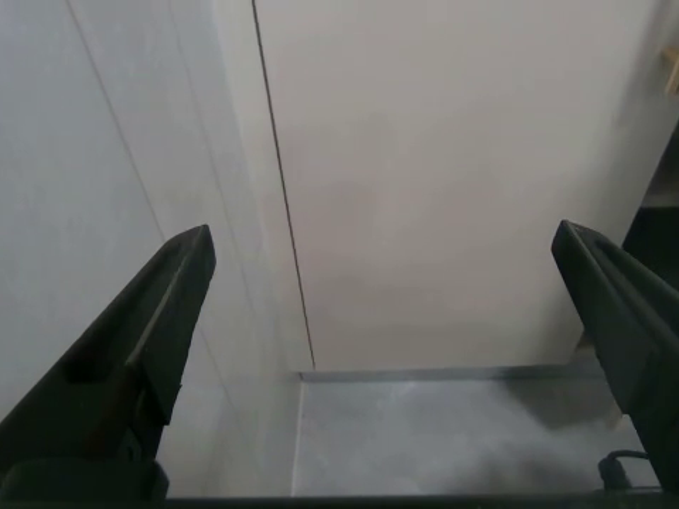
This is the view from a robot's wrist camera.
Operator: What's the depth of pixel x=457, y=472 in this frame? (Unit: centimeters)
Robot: 69.2 centimeters
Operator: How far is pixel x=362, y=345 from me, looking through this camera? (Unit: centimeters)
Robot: 71.0 centimeters
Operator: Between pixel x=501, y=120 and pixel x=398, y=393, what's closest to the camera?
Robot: pixel x=501, y=120
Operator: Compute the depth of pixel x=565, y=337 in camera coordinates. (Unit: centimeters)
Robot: 70.2 centimeters
